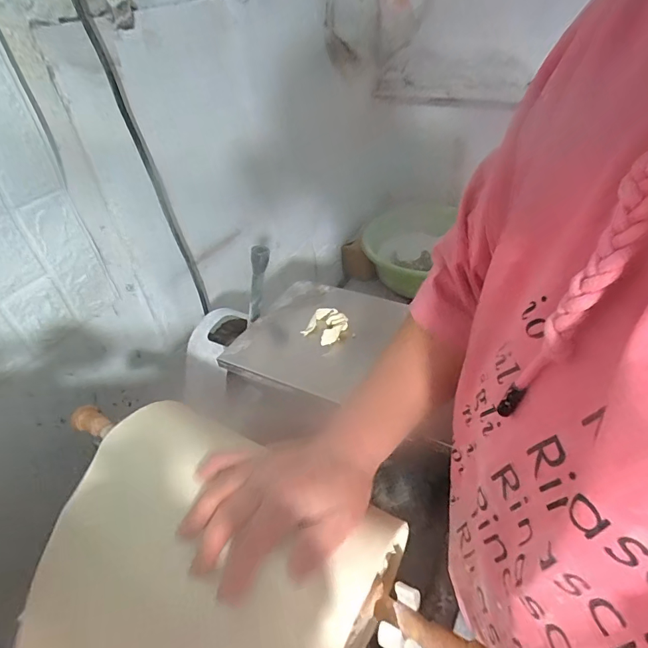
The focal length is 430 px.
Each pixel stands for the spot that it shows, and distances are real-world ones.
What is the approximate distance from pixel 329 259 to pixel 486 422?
1.24 m

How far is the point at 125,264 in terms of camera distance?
753 mm

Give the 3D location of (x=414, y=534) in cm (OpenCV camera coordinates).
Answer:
(11.6, 27.1, 55.1)

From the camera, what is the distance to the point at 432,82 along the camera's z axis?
1.38 meters

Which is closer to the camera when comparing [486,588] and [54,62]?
[486,588]

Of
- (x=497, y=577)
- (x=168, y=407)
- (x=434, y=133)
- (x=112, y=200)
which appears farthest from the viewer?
(x=434, y=133)

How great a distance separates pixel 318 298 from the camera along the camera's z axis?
2.081ft

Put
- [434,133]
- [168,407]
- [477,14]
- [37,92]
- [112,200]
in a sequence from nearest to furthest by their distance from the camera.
1. [168,407]
2. [37,92]
3. [112,200]
4. [477,14]
5. [434,133]

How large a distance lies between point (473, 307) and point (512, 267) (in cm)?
10.4

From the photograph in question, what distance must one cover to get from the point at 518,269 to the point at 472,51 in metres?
1.37

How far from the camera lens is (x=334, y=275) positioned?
1.52m

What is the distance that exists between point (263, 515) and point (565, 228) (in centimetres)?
26.4

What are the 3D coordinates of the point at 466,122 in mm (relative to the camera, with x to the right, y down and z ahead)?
(538, -762, 1622)

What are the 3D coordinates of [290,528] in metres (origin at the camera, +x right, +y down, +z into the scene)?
(-0.024, 0.146, 0.306)

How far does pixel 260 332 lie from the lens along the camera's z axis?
58.8cm

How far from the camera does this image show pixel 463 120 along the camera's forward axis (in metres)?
1.61

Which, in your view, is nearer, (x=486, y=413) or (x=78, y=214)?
(x=486, y=413)

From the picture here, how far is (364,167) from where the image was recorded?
161.8cm

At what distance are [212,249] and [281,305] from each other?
40.6 cm

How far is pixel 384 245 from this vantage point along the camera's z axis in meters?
1.65

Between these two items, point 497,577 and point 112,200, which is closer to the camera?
point 497,577

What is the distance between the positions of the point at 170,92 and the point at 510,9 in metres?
1.05

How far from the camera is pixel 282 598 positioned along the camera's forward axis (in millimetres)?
309
